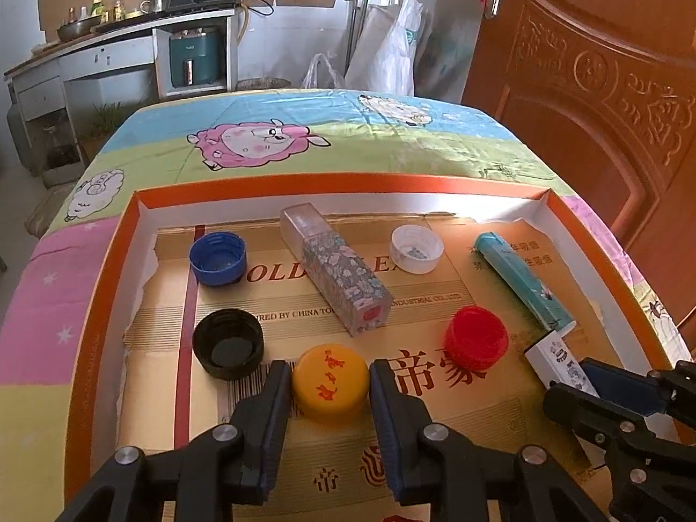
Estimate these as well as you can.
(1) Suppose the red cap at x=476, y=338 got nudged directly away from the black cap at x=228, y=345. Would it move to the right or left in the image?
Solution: Right.
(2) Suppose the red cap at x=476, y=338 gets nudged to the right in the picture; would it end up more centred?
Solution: No.
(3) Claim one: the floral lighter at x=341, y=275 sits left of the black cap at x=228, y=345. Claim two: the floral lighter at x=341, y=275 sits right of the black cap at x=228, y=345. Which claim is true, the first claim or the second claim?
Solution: The second claim.
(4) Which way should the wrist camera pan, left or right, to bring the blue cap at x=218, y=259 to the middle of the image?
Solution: Left.
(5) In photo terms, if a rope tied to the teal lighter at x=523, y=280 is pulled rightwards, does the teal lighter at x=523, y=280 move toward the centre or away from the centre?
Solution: Away from the centre.
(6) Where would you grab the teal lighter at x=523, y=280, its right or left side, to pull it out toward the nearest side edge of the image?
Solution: Right.
